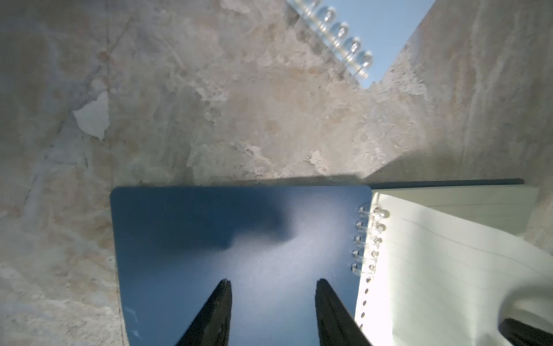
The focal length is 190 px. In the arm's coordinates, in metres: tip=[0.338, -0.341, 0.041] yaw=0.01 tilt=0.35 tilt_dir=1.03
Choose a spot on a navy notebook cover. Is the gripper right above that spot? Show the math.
Navy notebook cover: pixel (268, 238)
Going straight down, the gripper lands at: (264, 249)
Error right in the picture ≈ 0.002 m
Error up in the picture ≈ 0.007 m
Picture right, in the arm's axes = (cos(yaw), sin(yaw)) = (cos(0.01), sin(0.01)) = (1.000, 0.010)
Picture up, in the arm's axes = (-sin(yaw), cos(yaw)) = (-0.010, 1.000)
Move = error right × picture right + error up × picture up = 0.002 × (1.000, 0.010) + 0.007 × (-0.010, 1.000) = (0.002, 0.007) m
Goal = tip + move = (0.338, -0.341) + (0.002, 0.007) = (0.340, -0.334) m
Length of the move = √(0.002² + 0.007²) = 0.007 m
Lined up (within 0.02 m)? 0.007 < 0.02, so yes
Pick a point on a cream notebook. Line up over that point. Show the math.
Cream notebook: pixel (448, 270)
Going straight down, the gripper lands at: (264, 249)
Error right in the picture ≈ 0.112 m
Error up in the picture ≈ -0.010 m
Picture right, in the arm's axes = (cos(yaw), sin(yaw)) = (cos(0.01), sin(0.01)) = (1.000, 0.010)
Picture up, in the arm's axes = (-sin(yaw), cos(yaw)) = (-0.010, 1.000)
Move = error right × picture right + error up × picture up = 0.112 × (1.000, 0.010) + (-0.010) × (-0.010, 1.000) = (0.112, -0.009) m
Goal = tip + move = (0.338, -0.341) + (0.112, -0.009) = (0.450, -0.350) m
Length of the move = √(0.112² + (-0.009)²) = 0.112 m
Lined up before moving (within 0.02 m)? 0.112 ≥ 0.02, so no
